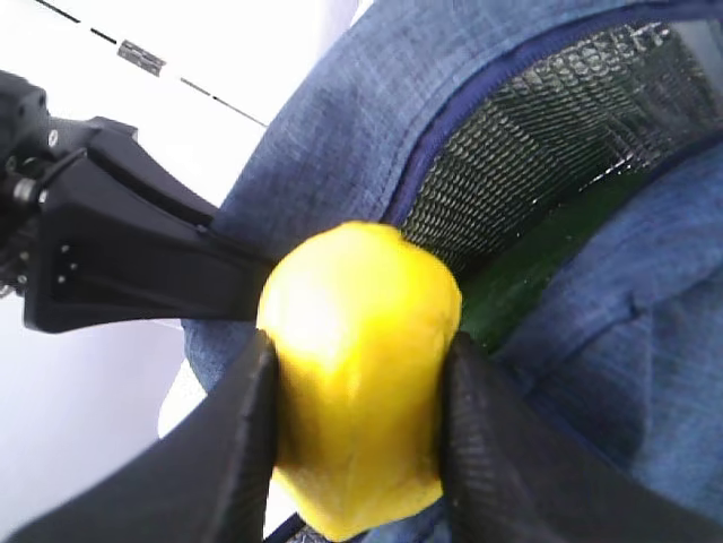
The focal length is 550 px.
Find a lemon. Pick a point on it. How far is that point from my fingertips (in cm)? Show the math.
Where the fingertips would meet: at (358, 367), depth ≈ 12.1 cm
Lemon: at (359, 308), depth ≈ 9.7 cm
Forward = object depth − fingertip depth = 9.7 − 12.1 = -2.4 cm
Right of the fingertips ≈ 0.0 cm
Down from the fingertips ≈ -1.5 cm
Straight-line distance = √(forward² + right² + down²) = √((-2.4)² + 0.0² + (-1.5)²) = 2.8 cm
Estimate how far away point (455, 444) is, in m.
0.099
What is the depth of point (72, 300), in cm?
16.3
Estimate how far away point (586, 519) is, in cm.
5.9
